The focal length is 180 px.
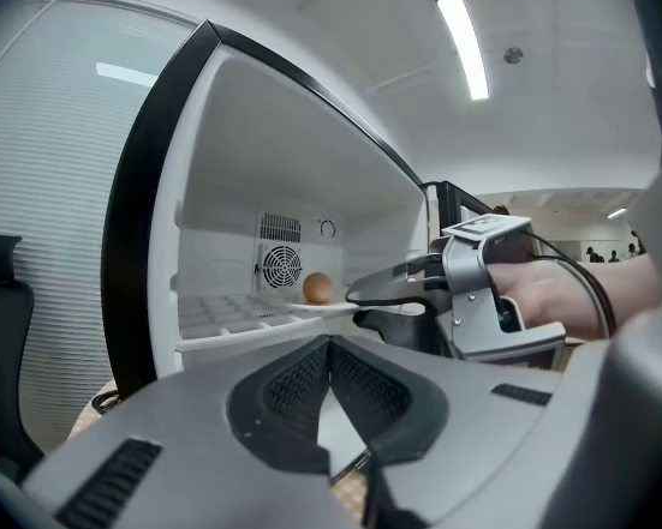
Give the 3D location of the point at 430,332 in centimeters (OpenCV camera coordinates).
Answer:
(9.4, 6.6, 15.6)

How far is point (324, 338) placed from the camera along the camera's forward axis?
4.12 inches

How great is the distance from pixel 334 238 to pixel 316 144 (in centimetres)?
27.2

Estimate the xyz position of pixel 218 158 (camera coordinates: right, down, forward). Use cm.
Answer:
(-13.4, -12.4, 17.2)

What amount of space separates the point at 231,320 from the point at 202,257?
0.146 meters

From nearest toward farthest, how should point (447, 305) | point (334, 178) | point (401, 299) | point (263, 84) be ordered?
point (263, 84)
point (447, 305)
point (401, 299)
point (334, 178)

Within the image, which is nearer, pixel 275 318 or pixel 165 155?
pixel 165 155

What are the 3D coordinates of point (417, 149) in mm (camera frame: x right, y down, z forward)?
(1515, -1957, 2614)

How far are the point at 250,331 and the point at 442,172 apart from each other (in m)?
3.335

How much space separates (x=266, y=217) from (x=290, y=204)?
2.33 inches

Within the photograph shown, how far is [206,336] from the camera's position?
0.359 feet

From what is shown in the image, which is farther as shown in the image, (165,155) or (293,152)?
(293,152)

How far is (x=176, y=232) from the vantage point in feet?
0.256

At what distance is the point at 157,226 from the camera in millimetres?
60

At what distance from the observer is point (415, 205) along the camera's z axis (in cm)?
32.6

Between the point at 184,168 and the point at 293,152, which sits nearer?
the point at 184,168

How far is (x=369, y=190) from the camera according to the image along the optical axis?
29.4 cm

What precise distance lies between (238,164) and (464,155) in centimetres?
335.0

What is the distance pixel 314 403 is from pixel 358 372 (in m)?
0.035

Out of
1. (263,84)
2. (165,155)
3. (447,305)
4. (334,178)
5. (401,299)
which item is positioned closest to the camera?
(165,155)

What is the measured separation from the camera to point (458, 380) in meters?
0.057

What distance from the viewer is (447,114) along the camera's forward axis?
6.616 ft

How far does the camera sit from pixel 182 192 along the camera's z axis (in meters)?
0.075
